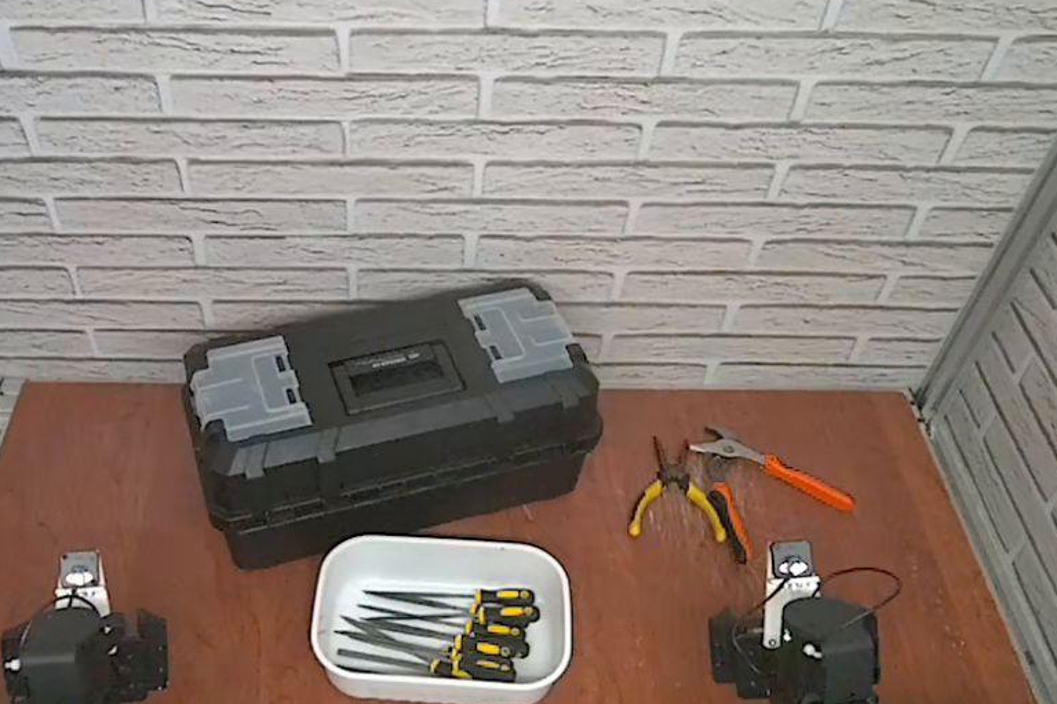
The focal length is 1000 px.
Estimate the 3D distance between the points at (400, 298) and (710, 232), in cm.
35.3
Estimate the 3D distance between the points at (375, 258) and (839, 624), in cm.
64.0
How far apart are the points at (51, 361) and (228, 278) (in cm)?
27.4
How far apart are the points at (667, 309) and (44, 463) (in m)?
0.761
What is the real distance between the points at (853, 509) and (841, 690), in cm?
44.3
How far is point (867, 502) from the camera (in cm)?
112.5
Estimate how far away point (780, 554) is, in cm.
83.3
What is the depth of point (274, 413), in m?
0.965
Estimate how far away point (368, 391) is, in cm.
98.6
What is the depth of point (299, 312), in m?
1.193
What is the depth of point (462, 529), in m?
1.098
